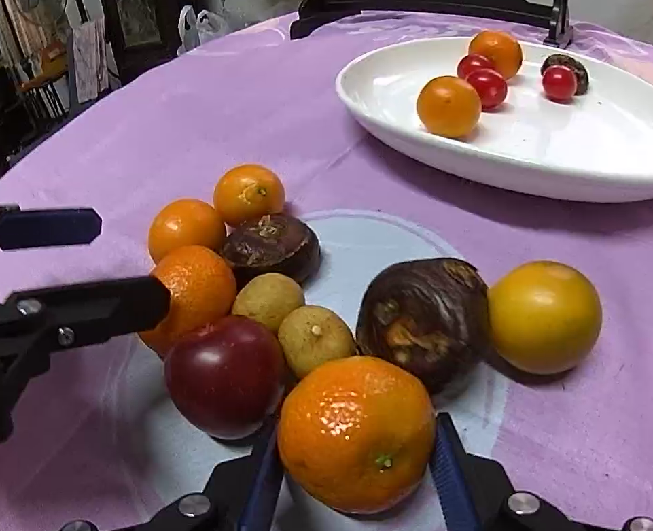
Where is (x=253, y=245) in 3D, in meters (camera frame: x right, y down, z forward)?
(-0.030, -0.008, 0.172)

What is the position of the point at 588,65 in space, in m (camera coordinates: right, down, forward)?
(0.219, -0.183, 0.281)

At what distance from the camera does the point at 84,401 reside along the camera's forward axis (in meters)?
0.149

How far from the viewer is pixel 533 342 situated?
0.112 meters

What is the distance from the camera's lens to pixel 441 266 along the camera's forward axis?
0.125 m

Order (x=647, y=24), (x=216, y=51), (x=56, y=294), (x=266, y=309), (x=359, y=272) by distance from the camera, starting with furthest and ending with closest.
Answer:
(x=647, y=24) > (x=216, y=51) > (x=359, y=272) > (x=266, y=309) > (x=56, y=294)

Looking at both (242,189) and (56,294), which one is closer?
(56,294)

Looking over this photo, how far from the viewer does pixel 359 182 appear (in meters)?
0.222

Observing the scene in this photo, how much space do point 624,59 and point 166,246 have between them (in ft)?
1.556

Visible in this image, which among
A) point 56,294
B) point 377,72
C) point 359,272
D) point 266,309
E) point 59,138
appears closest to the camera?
point 56,294

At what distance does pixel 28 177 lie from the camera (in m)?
0.348

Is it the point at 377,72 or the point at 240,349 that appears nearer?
the point at 240,349

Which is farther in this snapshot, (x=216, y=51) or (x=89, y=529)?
(x=216, y=51)

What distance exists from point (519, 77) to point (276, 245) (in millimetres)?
269

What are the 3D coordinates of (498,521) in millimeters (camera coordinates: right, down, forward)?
(33, 50, 66)

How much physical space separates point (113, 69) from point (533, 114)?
1990 millimetres

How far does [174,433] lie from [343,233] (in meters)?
0.114

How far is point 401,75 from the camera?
1.009 feet

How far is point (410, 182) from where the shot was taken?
216 millimetres

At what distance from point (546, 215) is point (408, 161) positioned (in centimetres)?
8.3

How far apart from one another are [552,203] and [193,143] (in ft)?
0.811

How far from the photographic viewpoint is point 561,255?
0.536 ft

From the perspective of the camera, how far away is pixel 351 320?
0.158 meters
